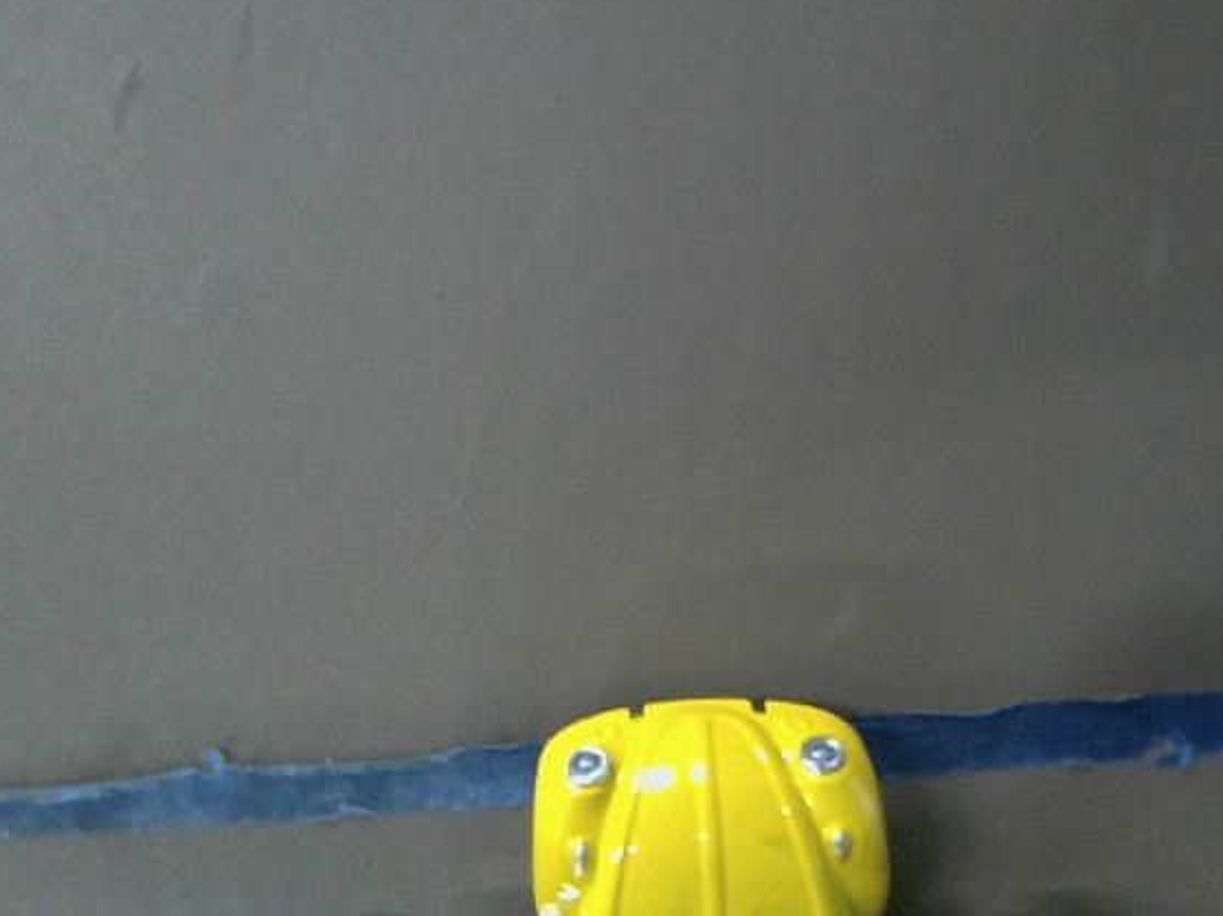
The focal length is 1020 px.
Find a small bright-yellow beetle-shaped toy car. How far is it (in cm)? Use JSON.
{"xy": [699, 807], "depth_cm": 13.3}
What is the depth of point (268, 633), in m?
0.156
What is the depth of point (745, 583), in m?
0.154
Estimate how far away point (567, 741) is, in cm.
14.5
